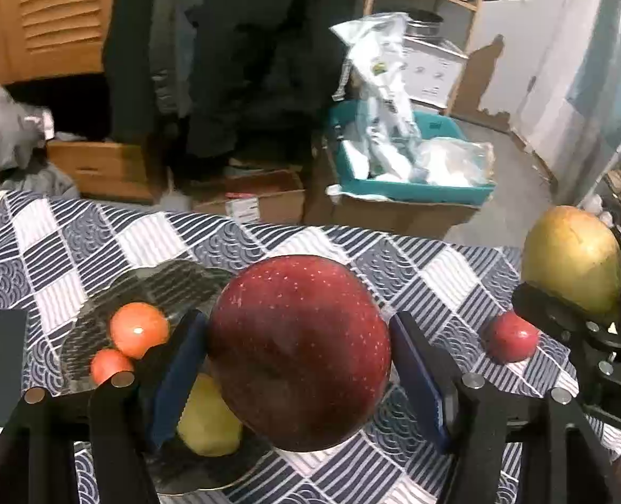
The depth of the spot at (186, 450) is 10.0 inches.
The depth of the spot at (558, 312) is 4.6 inches.
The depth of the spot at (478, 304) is 17.0 inches.
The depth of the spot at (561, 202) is 51.6 inches.
